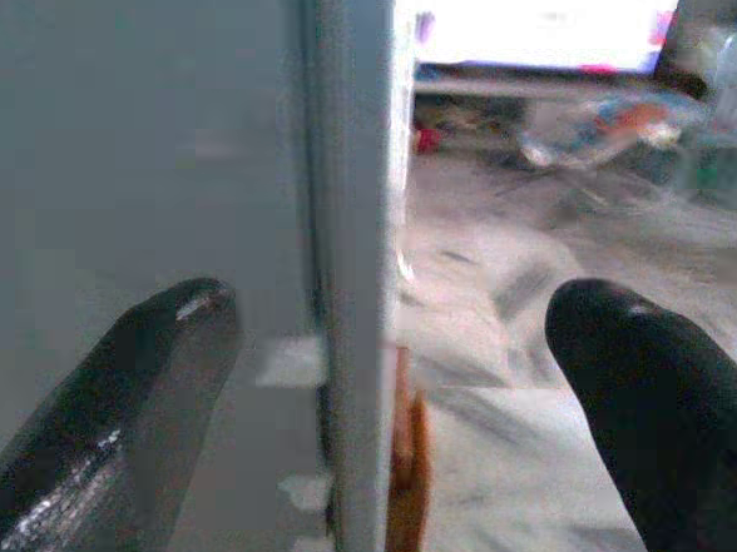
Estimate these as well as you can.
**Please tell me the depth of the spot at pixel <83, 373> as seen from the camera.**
About 68 millimetres.

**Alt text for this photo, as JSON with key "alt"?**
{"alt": "Blurry view between two black gripper fingers, with the edge of a grey panel in front of a pale streaked surface and a bright screen behind."}

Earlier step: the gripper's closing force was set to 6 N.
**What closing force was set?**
The closing force was set to 6 N.

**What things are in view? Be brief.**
Two black gripper fingers, a grey panel, a bright screen, an orange-brown object, a pale streaked surface

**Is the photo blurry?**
Yes, it's blurry.

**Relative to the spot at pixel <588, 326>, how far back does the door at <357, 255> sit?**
About 153 millimetres.

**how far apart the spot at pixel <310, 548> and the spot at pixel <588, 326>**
About 386 millimetres.

